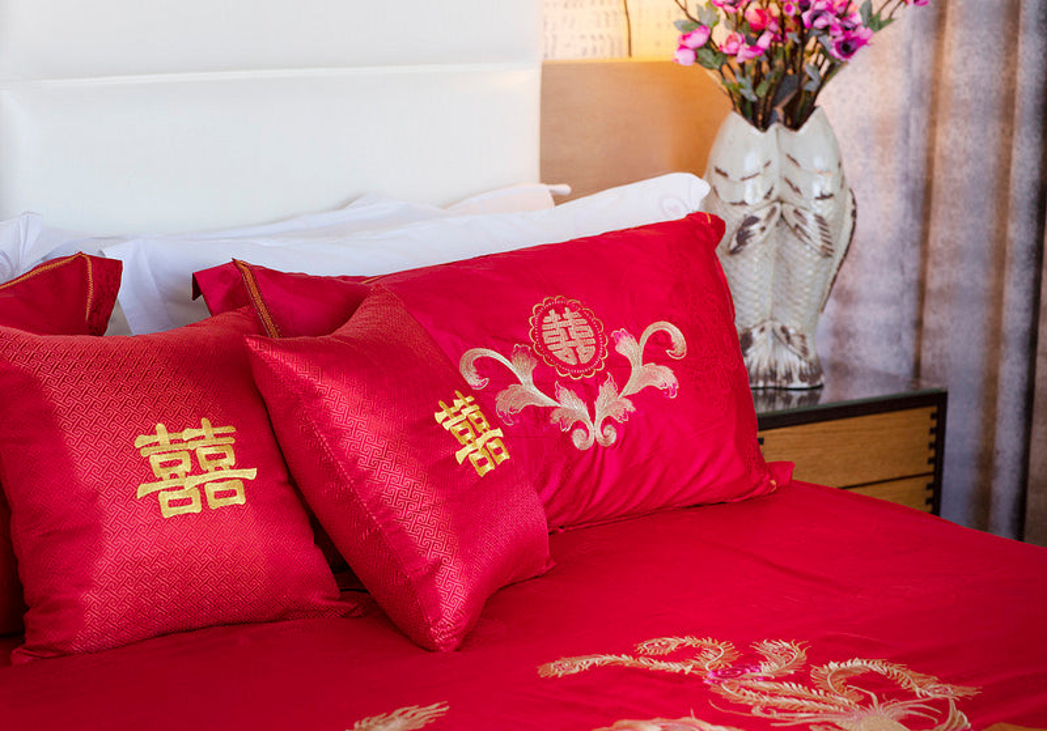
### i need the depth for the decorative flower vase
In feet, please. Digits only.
7.2

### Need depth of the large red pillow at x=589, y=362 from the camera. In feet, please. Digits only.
5.5

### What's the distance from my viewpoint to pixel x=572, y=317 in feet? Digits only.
5.5

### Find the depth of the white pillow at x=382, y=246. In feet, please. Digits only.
6.2

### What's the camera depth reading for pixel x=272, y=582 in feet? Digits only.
4.8

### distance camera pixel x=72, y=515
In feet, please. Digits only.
4.7

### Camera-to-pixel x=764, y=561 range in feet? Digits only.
5.2

